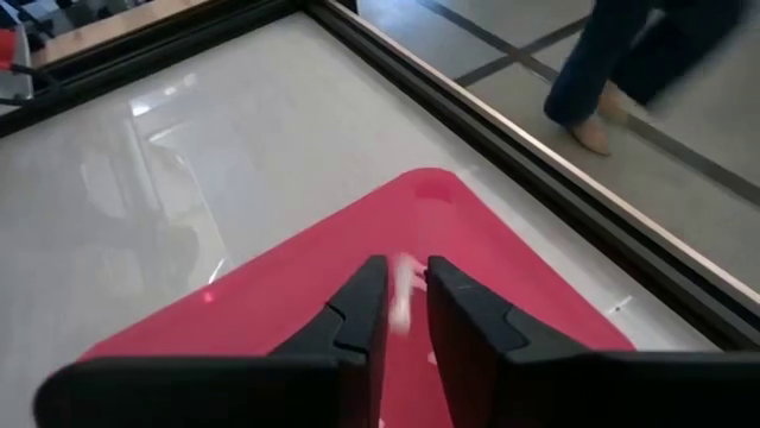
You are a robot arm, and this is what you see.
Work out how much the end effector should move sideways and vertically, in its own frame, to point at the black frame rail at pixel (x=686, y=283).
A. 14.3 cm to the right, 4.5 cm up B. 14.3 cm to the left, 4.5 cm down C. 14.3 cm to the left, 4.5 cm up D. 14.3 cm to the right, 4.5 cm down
D
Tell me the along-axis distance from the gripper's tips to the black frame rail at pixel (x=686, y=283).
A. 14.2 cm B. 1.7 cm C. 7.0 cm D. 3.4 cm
C
